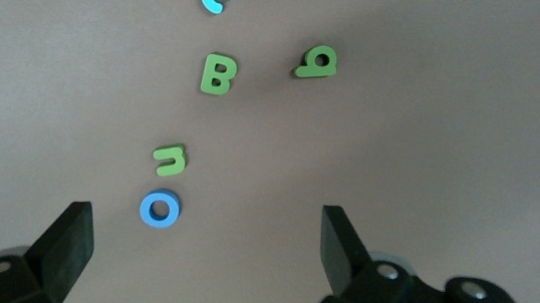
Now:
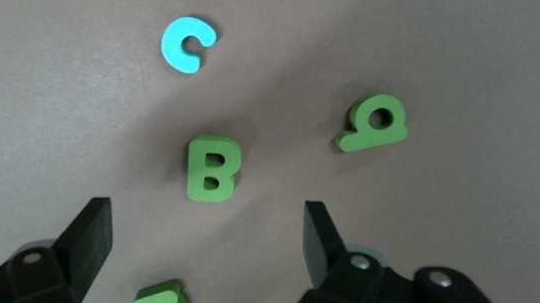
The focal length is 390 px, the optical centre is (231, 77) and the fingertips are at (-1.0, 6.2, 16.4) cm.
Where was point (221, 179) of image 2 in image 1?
[222, 81]
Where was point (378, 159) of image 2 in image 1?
[316, 84]
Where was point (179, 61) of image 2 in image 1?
[210, 5]
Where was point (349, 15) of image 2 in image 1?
out of view
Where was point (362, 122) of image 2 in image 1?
[311, 60]
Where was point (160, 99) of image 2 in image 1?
[193, 27]
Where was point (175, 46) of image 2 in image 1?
out of view
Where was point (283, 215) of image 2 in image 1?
[254, 110]
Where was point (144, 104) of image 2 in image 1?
[183, 28]
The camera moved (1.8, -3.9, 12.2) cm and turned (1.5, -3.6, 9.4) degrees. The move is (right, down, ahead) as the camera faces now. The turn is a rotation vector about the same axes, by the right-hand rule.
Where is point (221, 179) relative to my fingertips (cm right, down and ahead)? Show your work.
In image 1: (222, 81)
Lens distortion: small
Corrected for the turn = (222, 81) rotated by (-1.5, 3.6, -9.4) degrees = (248, 91)
Shift in y = 91 − 179 = -88 px
Pixels from centre = 91 − 77 = 14 px
Depth = (focal length × move down − pixels from centre × move ahead) ÷ shift = (390 × (-3.9) − 14 × 12.2) ÷ (-88) = (-1521 − 170.8) ÷ (-88) = -1691.8 ÷ (-88) = 19.2 cm
Right of the camera = (x − centre x) × depth ÷ focal length = (221 − 231) × 19.2 ÷ 390 = -0.5 cm
Down from the camera = (y − centre y) × depth ÷ focal length = (179 − 77) × 19.2 ÷ 390 = 5.0 cm
From the fingertips = (right, down, depth) − fingertips = (-0.5, 5.0, 19.2) − (-1.0, 6.2, 16.4) = (0.5, -1.2, 2.8) cm
Between the fingers? no
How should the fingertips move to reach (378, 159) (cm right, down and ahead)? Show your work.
In image 1: (316, 84)
Lens distortion: small
Corrected for the turn = (316, 84) rotated by (-1.5, 3.6, -9.4) degrees = (343, 78)
Shift in y = 78 − 159 = -81 px
Pixels from centre = 78 − 77 = 1 px
Depth = (focal length × move down − pixels from centre × move ahead) ÷ shift = (390 × (-3.9) − 1 × 12.2) ÷ (-81) = (-1521 − 12.2) ÷ (-81) = -1533.2 ÷ (-81) = 18.9 cm
Right of the camera = (x − centre x) × depth ÷ focal length = (378 − 231) × 18.9 ÷ 390 = 7.1 cm
Down from the camera = (y − centre y) × depth ÷ focal length = (159 − 77) × 18.9 ÷ 390 = 4.0 cm
From the fingertips = (right, down, depth) − fingertips = (7.1, 4.0, 18.9) − (-1.0, 6.2, 16.4) = (8.1, -2.2, 2.5) cm
Between the fingers? no
